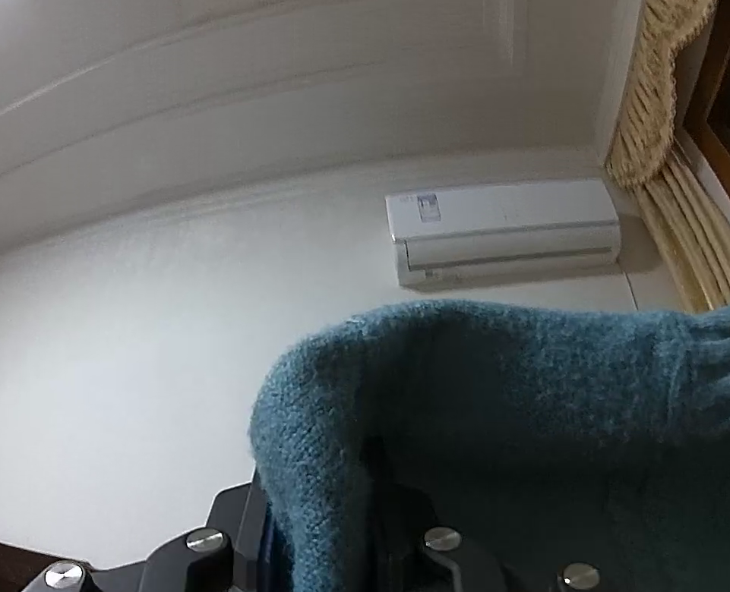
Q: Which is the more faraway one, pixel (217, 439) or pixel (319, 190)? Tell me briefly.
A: Measured from the camera, the farther of pixel (217, 439) and pixel (319, 190) is pixel (319, 190).
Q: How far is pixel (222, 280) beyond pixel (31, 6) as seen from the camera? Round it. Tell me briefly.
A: The additional distance from the camera to pixel (222, 280), beyond pixel (31, 6), is 2 feet.
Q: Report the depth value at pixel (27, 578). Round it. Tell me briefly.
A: Along the camera's viewing axis, pixel (27, 578) is 4 feet out.
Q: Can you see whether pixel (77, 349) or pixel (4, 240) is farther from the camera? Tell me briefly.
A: For pixel (77, 349) versus pixel (4, 240), the deeper object is pixel (4, 240).
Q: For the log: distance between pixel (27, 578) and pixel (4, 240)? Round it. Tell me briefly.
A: In the real scene, pixel (27, 578) and pixel (4, 240) are separated by 6 feet, point to point.
